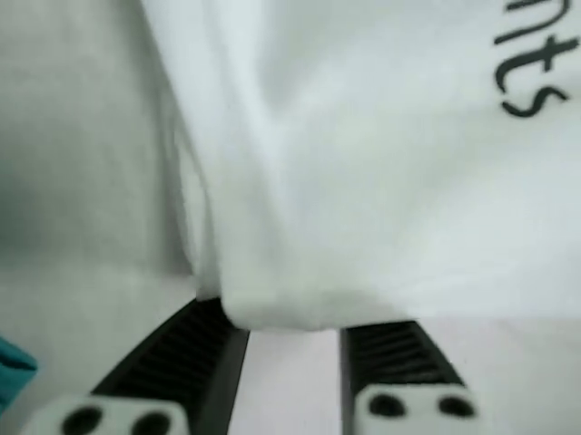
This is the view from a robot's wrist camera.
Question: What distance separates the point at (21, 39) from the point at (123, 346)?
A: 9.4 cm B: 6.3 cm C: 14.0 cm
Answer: A

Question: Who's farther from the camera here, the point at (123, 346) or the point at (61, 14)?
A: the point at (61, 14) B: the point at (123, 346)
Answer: B

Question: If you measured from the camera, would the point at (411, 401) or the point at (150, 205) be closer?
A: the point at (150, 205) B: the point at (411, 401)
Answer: B

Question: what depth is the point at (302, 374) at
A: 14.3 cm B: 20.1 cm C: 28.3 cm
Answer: A

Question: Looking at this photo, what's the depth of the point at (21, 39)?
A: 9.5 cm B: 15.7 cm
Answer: A

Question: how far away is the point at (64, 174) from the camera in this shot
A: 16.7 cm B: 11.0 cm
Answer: B

